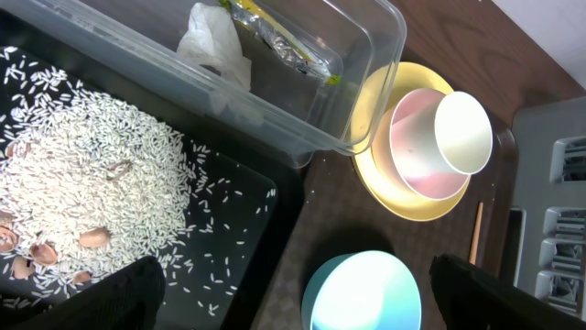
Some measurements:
Measure the gap from the fingertips to the black tray seen at (257, 174).

about 195 millimeters

Please say if the white cup seen at (444, 142) is on the left or right of the tool.

right

What's the forward offset of the white cup seen at (444, 142) from the fingertips along the tool axis?

about 188 millimeters

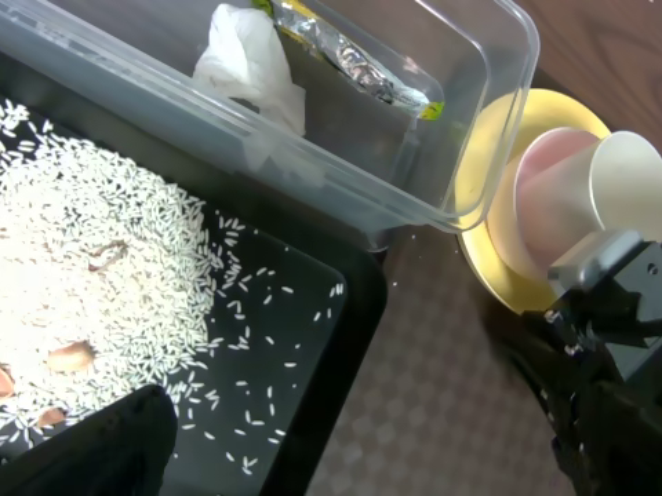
Measure the gap from the fingertips to the white tissue seen at (242, 69).

about 221 millimeters

Please say if the yellow plate seen at (552, 110) is on the left or right of the tool.

right

What's the forward offset of the shallow black tray seen at (322, 262) from the fingertips along the tool axis?

about 183 millimeters

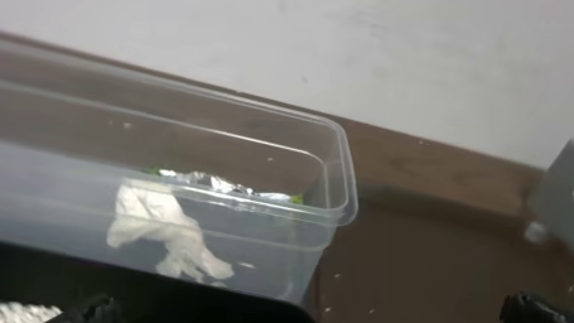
Measure the gap from the fingertips to the white tissue seen at (152, 218).

about 164 millimeters

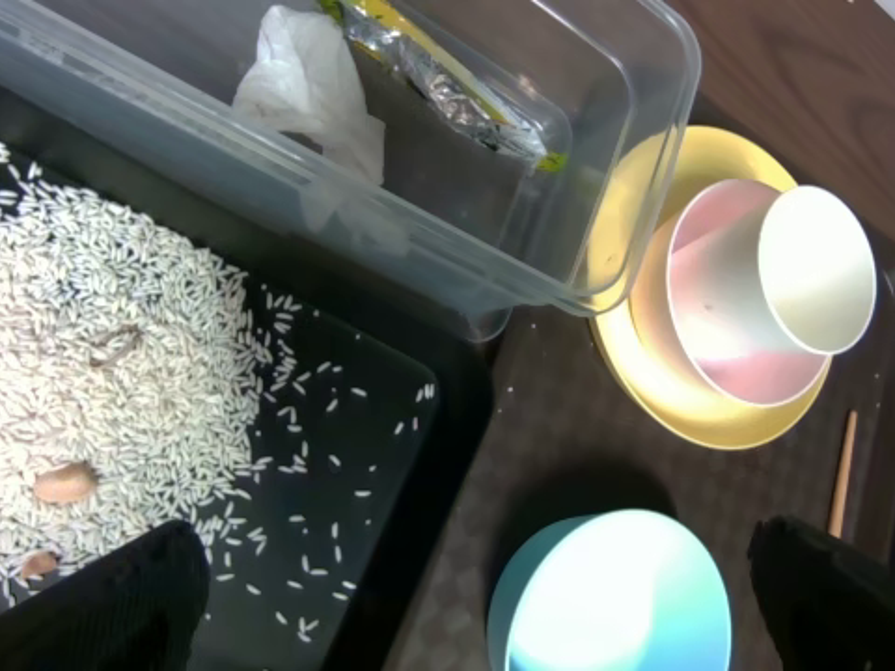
Measure the gap from the fingertips to the pink bowl seen at (761, 379).

about 263 millimeters

